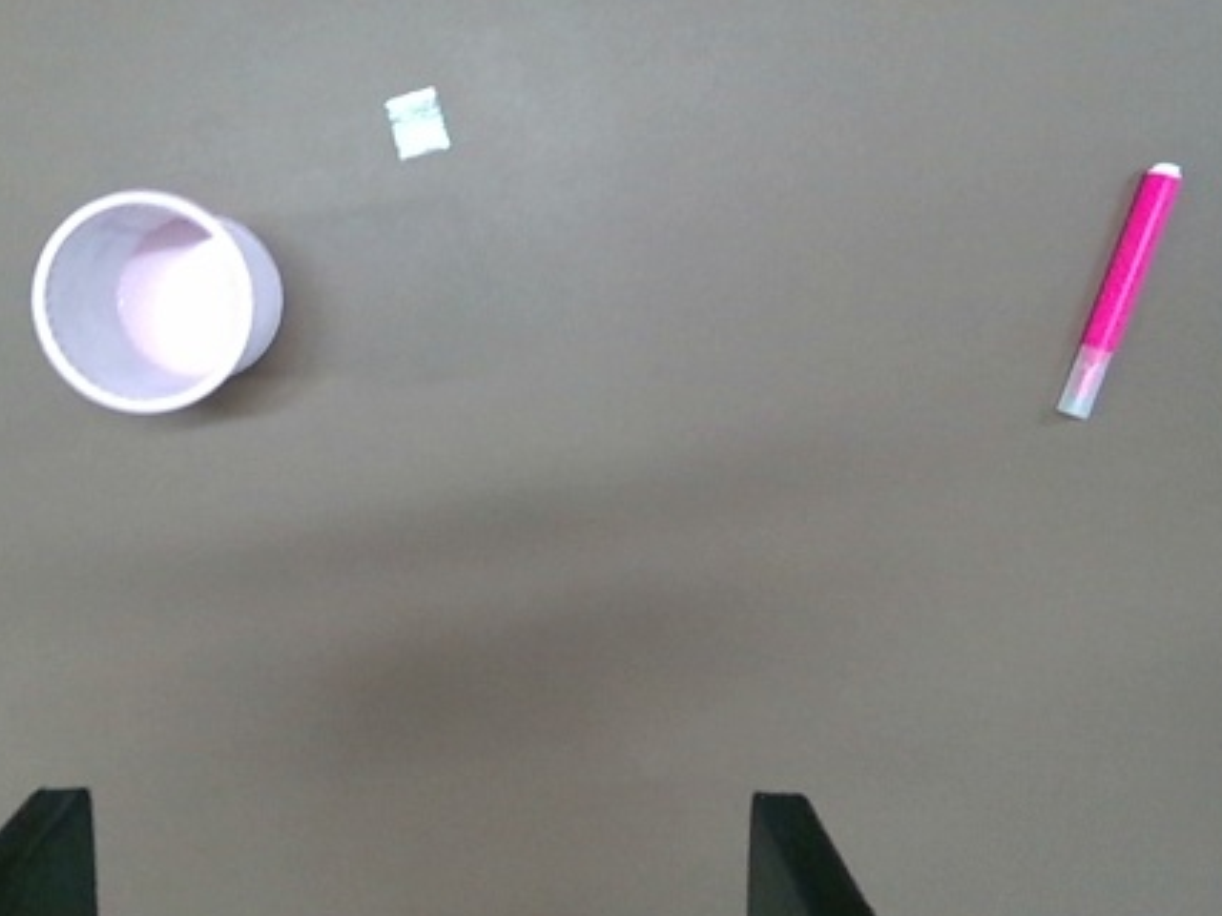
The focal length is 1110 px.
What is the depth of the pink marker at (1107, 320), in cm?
54.1
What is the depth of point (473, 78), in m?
0.53
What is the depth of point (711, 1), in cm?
53.2
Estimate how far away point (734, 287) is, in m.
0.55
